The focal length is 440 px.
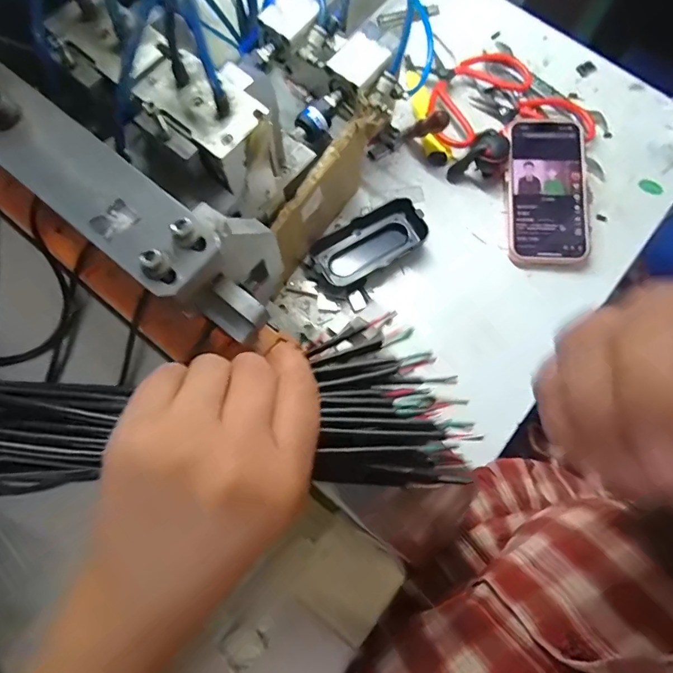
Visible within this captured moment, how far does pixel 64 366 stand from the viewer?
268 mm

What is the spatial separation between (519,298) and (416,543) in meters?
0.25

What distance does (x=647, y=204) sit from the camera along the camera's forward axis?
450 millimetres

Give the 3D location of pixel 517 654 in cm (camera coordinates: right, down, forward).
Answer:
(8.2, 14.4, 19.9)

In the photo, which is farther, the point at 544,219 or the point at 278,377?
the point at 544,219

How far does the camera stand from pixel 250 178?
0.28 metres

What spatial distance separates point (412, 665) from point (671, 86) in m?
1.07

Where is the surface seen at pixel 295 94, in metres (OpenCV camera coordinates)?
(-0.044, -0.263, 0.480)

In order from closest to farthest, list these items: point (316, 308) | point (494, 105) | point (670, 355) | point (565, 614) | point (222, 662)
point (670, 355) < point (565, 614) < point (222, 662) < point (316, 308) < point (494, 105)

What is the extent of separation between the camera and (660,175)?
1.522ft

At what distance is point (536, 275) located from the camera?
424 millimetres

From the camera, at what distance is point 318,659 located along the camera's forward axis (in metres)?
0.23

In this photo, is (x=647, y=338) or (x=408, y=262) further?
(x=408, y=262)

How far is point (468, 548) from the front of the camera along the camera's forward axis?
0.32 m

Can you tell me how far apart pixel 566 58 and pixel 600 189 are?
0.17m

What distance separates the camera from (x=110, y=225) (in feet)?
0.68

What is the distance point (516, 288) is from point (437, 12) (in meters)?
0.35

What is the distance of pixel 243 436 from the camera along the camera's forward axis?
0.504ft

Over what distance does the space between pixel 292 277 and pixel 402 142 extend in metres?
0.19

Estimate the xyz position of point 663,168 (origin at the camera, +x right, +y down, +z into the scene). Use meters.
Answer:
(0.344, -0.177, 0.465)

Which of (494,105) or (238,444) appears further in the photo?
(494,105)

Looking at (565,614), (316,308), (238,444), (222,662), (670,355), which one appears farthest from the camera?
(316,308)

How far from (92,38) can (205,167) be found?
10.5 cm
